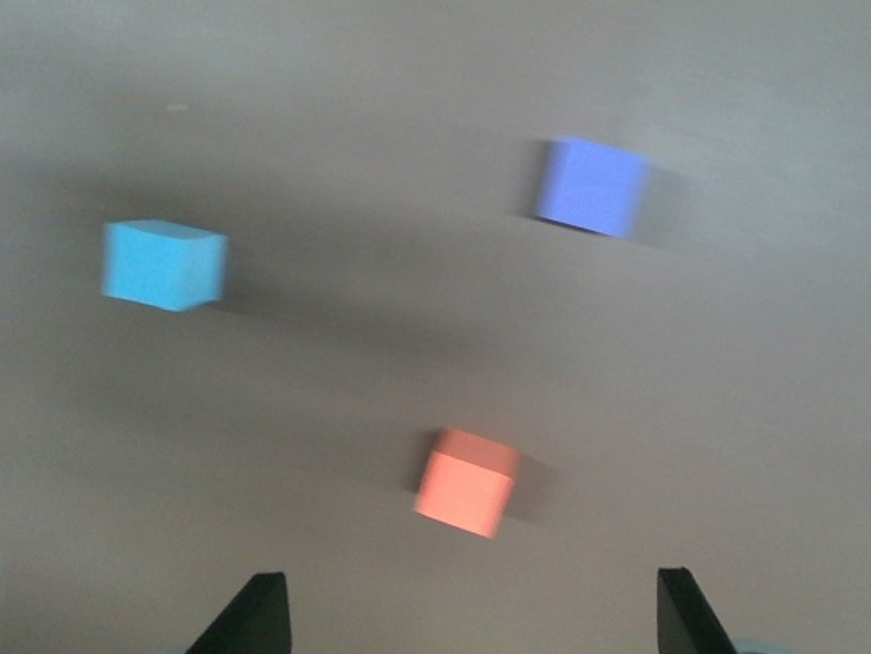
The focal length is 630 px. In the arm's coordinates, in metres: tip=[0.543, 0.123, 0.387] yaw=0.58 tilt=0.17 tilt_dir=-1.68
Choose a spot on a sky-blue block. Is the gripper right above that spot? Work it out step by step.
Sky-blue block: at (166, 265)
Spot straight below the gripper: (545, 313)
Error right in the picture ~ -0.302 m
Error up in the picture ~ 0.048 m
Picture right, in the arm's axes = (cos(yaw), sin(yaw)) = (cos(0.58), sin(0.58)) = (0.836, 0.548)
Picture up, in the arm's axes = (-sin(yaw), cos(yaw)) = (-0.548, 0.836)
Move = error right * picture right + error up * picture up = -0.302 * (0.836, 0.548) + 0.048 * (-0.548, 0.836) = (-0.279, -0.125) m
New position = tip + move = (0.543, 0.123) + (-0.279, -0.125) = (0.264, -0.002) m
Distance to move = sqrt((-0.279)**2 + (-0.125)**2) = 0.306 m
Lined up (within 0.02 m)? 0.306 >= 0.02, so no
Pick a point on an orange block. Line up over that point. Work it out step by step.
Orange block: at (469, 473)
Spot straight below the gripper: (545, 313)
Error right in the picture ~ -0.061 m
Error up in the picture ~ -0.124 m
Picture right, in the arm's axes = (cos(yaw), sin(yaw)) = (cos(0.58), sin(0.58)) = (0.836, 0.548)
Picture up, in the arm's axes = (-sin(yaw), cos(yaw)) = (-0.548, 0.836)
Move = error right * picture right + error up * picture up = -0.061 * (0.836, 0.548) + (-0.124) * (-0.548, 0.836) = (0.017, -0.137) m
New position = tip + move = (0.543, 0.123) + (0.017, -0.137) = (0.560, -0.014) m
Distance to move = sqrt(0.017**2 + (-0.137)**2) = 0.138 m
Lined up to begin with (within 0.02 m)? 0.138 >= 0.02, so no
